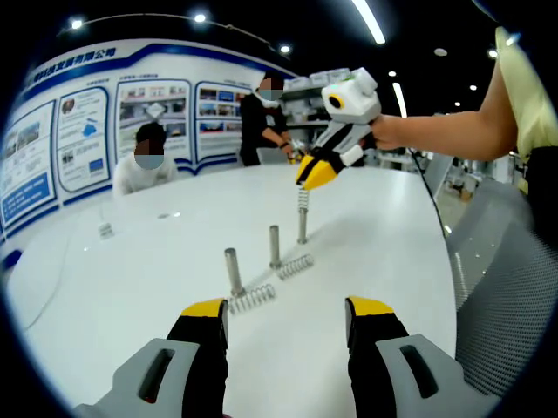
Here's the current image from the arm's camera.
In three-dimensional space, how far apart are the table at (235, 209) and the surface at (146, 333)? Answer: 36.5 centimeters
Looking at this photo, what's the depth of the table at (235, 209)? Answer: 45.8 centimeters
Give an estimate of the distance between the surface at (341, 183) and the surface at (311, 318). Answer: 67.2 centimeters
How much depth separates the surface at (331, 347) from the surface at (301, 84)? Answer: 208.1 centimeters
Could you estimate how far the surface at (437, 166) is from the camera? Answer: 90.4 centimeters
